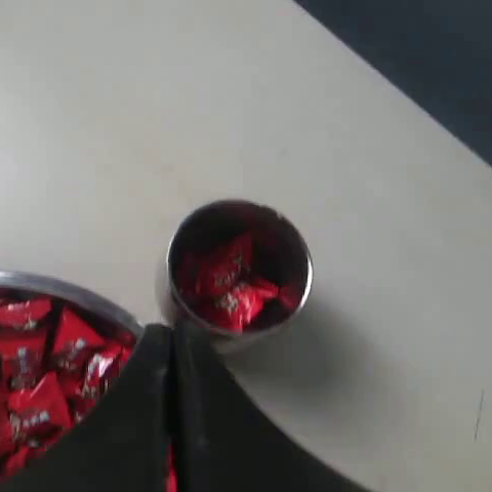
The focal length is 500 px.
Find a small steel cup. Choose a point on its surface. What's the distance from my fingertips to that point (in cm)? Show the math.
Where the fingertips would meet: at (173, 358), depth ~ 12.0 cm
Small steel cup: at (281, 253), depth ~ 24.6 cm
Ahead = object depth - fingertip depth = 24.6 - 12.0 = 12.6 cm
Right of the fingertips ~ 5.2 cm
Down from the fingertips ~ -1.8 cm
Distance = sqrt(ahead**2 + right**2 + down**2) = sqrt(12.6**2 + 5.2**2 + (-1.8)**2) = 13.7 cm
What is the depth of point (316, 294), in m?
0.299
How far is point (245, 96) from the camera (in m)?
0.342
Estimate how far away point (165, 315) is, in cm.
27.4
